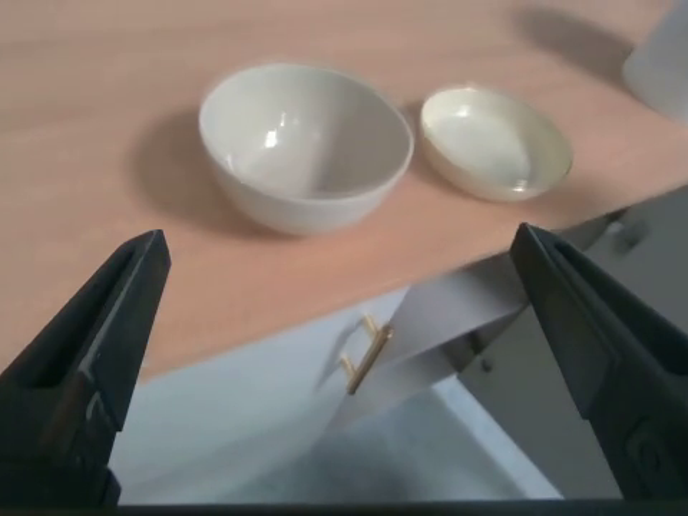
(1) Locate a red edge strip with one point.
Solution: Red edge strip not found.
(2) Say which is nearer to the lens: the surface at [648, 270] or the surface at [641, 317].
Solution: The surface at [641, 317].
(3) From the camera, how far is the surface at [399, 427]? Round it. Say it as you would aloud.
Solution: One hundred seven centimetres.
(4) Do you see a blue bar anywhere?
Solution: Nope.
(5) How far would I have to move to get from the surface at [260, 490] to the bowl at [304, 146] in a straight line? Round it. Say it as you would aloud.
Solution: Seventy-nine centimetres.
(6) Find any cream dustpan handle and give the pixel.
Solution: Not in frame.
